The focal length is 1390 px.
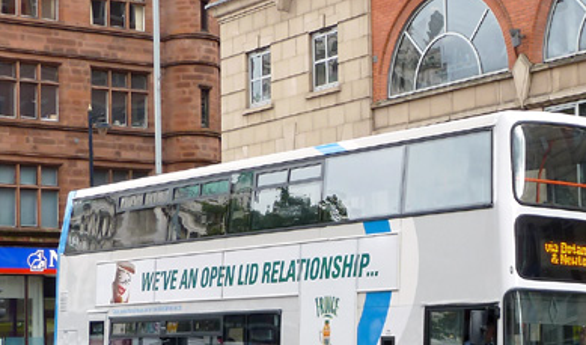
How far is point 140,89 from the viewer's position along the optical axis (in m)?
52.3

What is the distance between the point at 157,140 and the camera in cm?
2883

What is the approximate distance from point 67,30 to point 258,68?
19256 mm

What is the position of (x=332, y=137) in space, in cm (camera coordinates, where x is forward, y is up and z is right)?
(3024, 75, 85)

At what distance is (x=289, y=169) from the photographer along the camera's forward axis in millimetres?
17241

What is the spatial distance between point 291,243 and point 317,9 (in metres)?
14.8

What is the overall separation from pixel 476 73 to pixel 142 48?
89.2 ft

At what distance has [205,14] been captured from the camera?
5289 centimetres

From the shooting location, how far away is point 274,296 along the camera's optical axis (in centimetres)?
1717

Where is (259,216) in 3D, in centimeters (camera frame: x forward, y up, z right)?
(1763, -55, -42)

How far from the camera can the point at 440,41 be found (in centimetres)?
2799

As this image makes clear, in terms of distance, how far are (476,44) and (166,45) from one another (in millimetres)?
26586

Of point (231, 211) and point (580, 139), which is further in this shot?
point (231, 211)

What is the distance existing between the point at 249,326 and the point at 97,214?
4.17m

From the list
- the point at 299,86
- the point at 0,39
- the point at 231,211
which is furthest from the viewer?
the point at 0,39

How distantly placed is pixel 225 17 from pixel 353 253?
61.4 feet

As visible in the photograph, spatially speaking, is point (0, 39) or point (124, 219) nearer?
point (124, 219)

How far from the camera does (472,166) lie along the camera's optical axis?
14527mm

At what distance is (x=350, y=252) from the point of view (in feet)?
52.7

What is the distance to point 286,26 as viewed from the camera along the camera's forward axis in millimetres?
31849

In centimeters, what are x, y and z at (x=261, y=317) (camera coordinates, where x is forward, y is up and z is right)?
(1742, -182, -40)

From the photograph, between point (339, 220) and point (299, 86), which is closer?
point (339, 220)

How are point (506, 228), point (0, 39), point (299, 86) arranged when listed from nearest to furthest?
point (506, 228) → point (299, 86) → point (0, 39)
